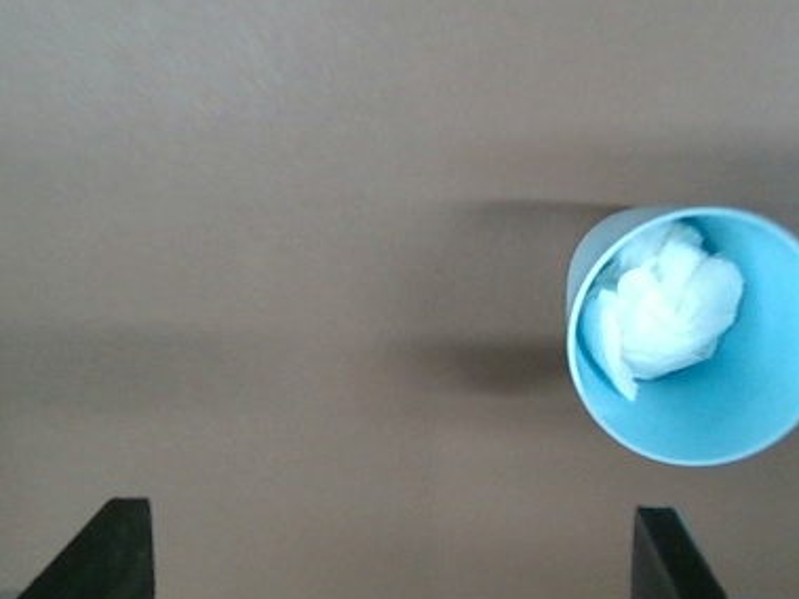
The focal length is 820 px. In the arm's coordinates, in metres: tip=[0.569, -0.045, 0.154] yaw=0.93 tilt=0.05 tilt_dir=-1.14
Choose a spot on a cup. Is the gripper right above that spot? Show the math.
Cup: at (722, 410)
Going straight down, the gripper lands at: (429, 345)
Offset right in the picture ≈ 0.098 m
Offset up in the picture ≈ -0.008 m
Picture right, in the arm's axes = (cos(yaw), sin(yaw)) = (cos(0.93), sin(0.93)) = (0.598, 0.802)
Picture up, in the arm's axes = (-sin(yaw), cos(yaw)) = (-0.802, 0.598)
Move = offset right × picture right + offset up × picture up = 0.098 × (0.598, 0.802) + (-0.008) × (-0.802, 0.598) = (0.065, 0.074) m
Goal = tip + move = (0.569, -0.045) + (0.065, 0.074) = (0.634, 0.029) m
Length of the move = √(0.065² + 0.074²) = 0.098 m
Lined up (within 0.02 m)? 0.098 ≥ 0.02, so no
